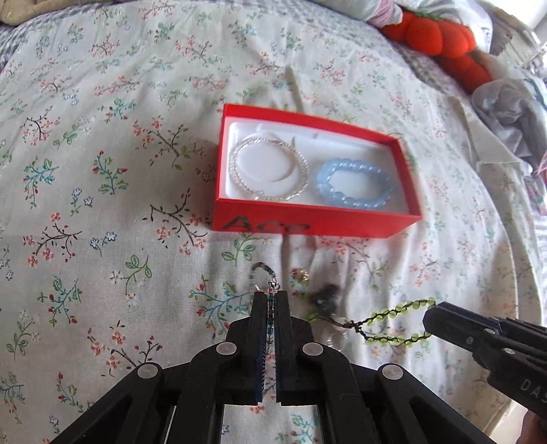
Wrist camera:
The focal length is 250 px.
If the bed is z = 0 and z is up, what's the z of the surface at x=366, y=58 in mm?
It's 29 millimeters up.
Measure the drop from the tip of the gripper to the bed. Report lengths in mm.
The drop is 61 millimeters.
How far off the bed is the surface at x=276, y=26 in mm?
It's 32 millimeters up.
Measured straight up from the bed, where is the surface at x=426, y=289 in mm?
Its height is 0 millimeters.
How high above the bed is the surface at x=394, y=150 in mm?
It's 48 millimeters up.
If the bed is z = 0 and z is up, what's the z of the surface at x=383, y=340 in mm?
Its height is 0 millimeters.
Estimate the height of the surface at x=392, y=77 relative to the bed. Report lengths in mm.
It's 20 millimeters up.
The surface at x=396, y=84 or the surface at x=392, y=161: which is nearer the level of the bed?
The surface at x=396, y=84 is lower.
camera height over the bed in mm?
It's 189 millimeters up.
